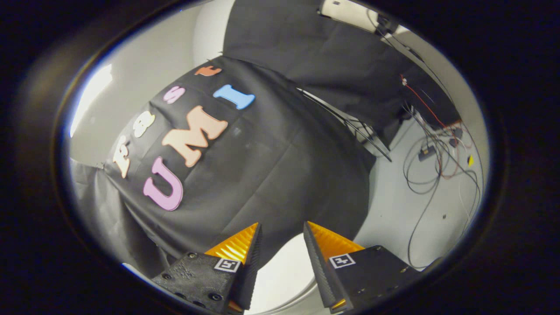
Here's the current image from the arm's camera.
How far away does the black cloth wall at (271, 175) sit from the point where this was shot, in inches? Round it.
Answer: 26 inches
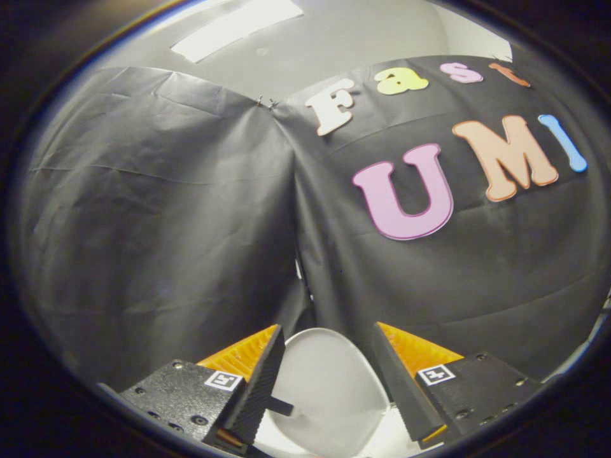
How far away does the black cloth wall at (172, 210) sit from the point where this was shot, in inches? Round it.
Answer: 18 inches
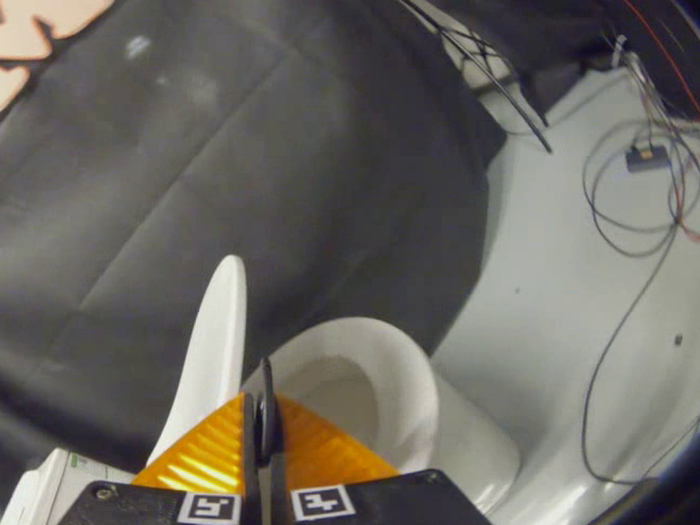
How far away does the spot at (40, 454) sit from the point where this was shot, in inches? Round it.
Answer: 15 inches
